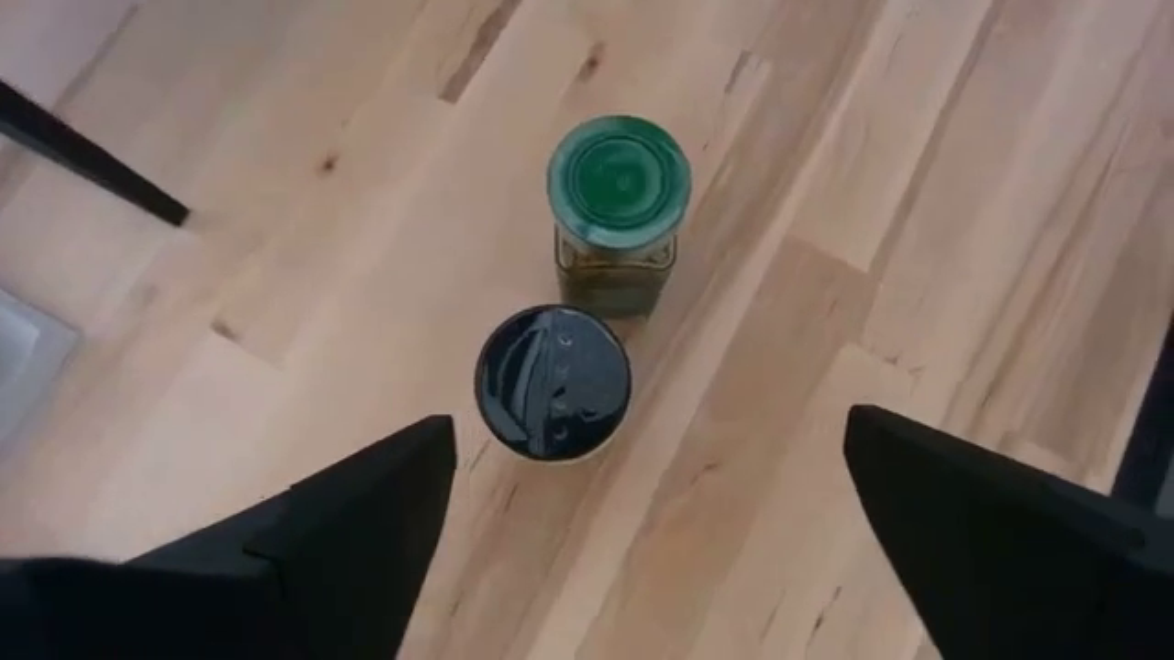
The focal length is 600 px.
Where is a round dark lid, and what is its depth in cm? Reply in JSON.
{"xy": [553, 363], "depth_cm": 16.7}
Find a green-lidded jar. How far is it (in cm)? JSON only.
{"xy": [617, 173], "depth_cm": 18.3}
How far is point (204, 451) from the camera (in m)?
0.27
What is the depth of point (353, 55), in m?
0.31
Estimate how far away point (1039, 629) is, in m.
0.06
